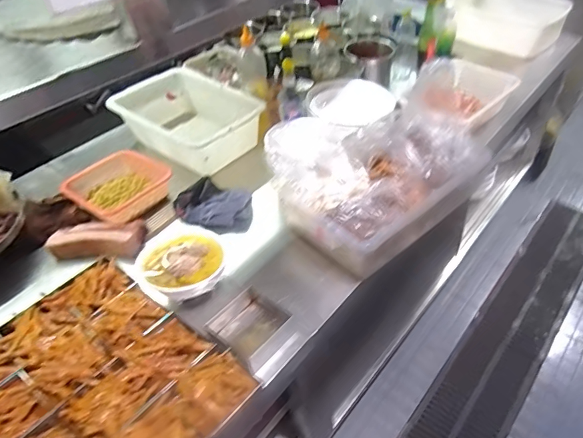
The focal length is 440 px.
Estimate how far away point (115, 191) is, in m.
1.094
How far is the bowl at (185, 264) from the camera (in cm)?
90.6
